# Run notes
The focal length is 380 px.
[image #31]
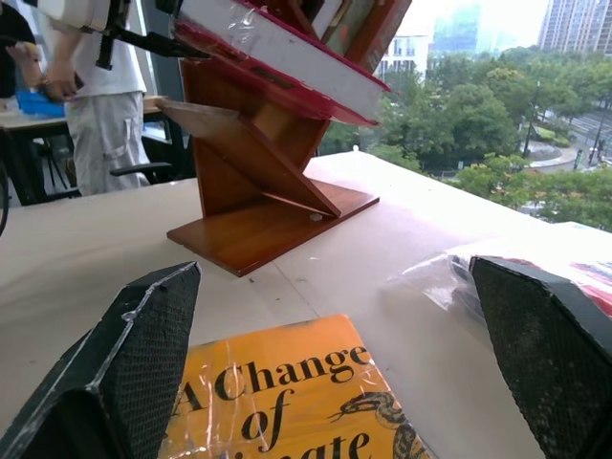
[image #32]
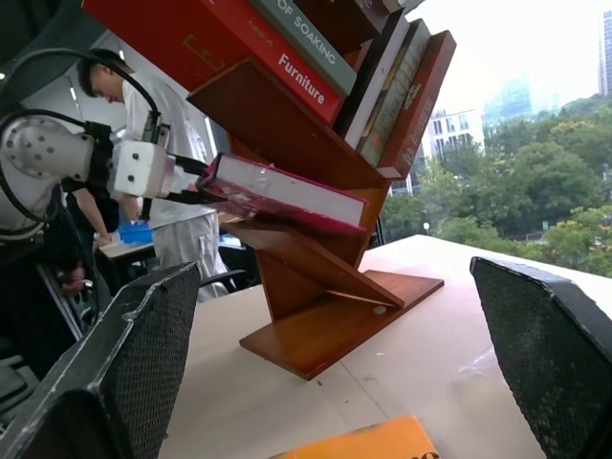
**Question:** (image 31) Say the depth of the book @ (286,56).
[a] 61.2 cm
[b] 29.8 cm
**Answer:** b

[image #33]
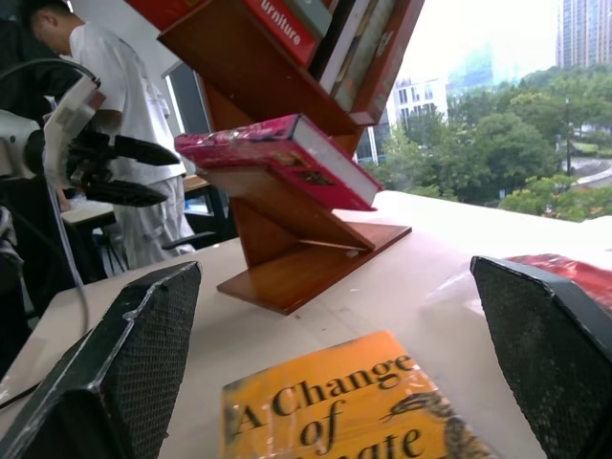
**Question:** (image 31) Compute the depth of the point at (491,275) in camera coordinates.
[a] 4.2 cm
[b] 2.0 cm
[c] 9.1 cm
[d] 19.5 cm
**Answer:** c

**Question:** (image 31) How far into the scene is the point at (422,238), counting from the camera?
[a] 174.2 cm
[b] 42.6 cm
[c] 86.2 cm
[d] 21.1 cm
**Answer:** b

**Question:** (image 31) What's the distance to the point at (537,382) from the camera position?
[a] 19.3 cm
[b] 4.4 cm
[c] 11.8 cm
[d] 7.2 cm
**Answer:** d

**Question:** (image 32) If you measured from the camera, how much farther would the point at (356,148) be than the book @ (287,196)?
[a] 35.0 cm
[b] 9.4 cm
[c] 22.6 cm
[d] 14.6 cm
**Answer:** b

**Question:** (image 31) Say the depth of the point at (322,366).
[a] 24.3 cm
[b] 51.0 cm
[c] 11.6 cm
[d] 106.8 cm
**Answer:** a

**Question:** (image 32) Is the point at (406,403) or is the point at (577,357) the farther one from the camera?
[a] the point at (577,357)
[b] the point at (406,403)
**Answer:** b

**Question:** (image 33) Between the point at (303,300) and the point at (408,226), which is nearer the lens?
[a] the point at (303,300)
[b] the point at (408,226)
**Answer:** a

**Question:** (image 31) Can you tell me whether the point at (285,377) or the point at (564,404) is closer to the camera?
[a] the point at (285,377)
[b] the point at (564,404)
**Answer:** b

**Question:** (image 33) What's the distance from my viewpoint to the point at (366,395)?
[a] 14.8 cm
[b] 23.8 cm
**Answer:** b

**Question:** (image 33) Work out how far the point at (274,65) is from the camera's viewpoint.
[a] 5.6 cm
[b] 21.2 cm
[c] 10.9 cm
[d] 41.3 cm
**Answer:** d

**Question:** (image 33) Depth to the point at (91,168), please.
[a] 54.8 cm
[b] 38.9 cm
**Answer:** b

